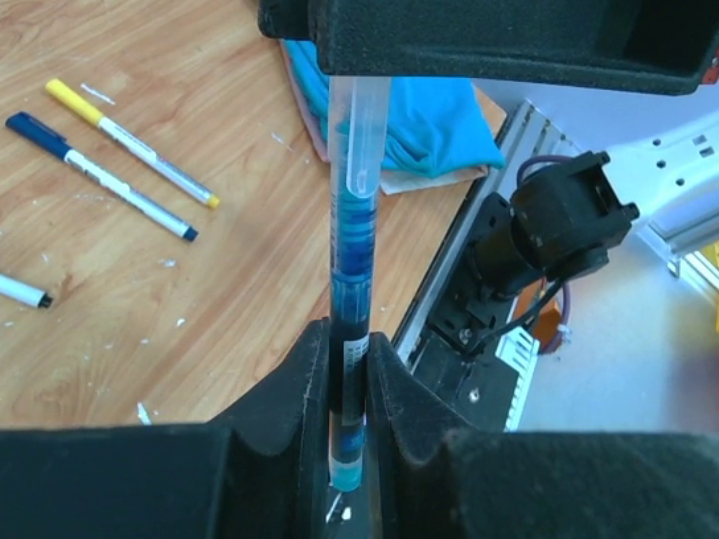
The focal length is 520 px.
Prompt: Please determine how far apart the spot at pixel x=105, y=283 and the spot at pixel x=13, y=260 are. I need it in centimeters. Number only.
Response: 5.2

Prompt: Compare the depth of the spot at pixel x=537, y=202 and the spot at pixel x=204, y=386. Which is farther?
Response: spot at pixel x=537, y=202

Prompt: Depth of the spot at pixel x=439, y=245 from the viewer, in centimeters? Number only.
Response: 49.8

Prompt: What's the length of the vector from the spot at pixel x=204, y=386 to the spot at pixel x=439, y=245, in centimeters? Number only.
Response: 26.3

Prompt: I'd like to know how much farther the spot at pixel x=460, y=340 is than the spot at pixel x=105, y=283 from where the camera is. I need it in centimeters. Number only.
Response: 12.1

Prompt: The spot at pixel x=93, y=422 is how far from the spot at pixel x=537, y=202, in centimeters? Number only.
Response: 33.9

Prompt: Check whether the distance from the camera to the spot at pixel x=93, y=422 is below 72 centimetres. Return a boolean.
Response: True

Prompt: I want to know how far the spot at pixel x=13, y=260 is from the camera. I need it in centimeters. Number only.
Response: 30.5

